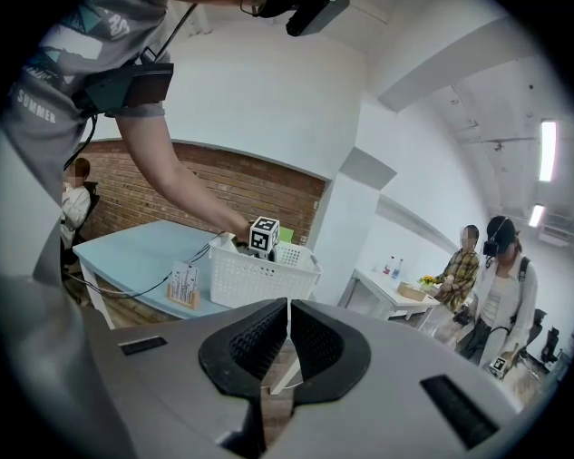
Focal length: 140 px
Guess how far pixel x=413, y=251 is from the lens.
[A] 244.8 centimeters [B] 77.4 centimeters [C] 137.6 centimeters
C
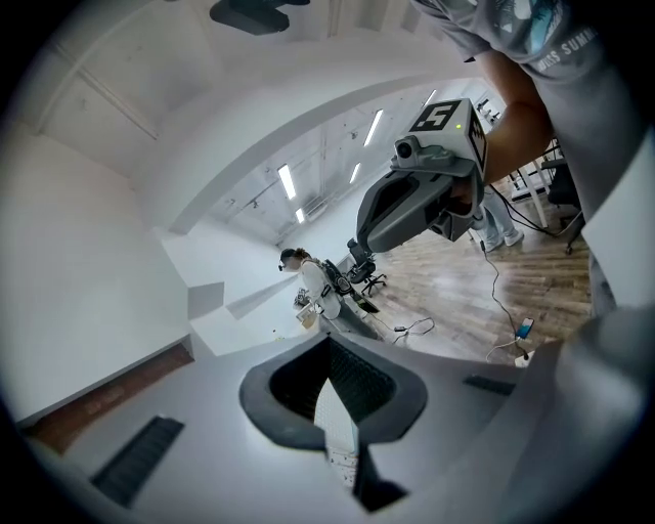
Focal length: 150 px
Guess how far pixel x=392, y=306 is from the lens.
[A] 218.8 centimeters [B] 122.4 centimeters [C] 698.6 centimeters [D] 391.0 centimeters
A
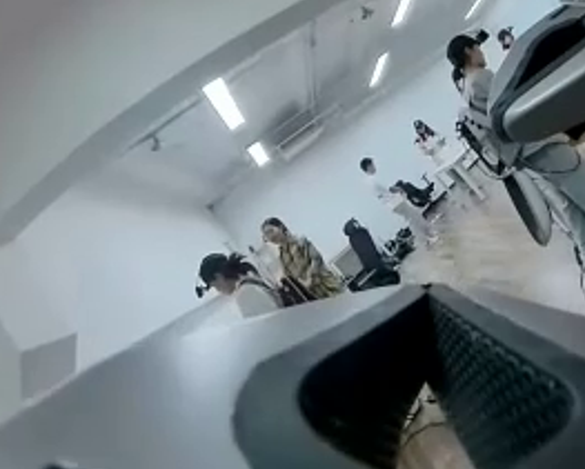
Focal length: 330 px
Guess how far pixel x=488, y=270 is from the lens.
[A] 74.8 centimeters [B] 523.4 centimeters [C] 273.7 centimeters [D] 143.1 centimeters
C
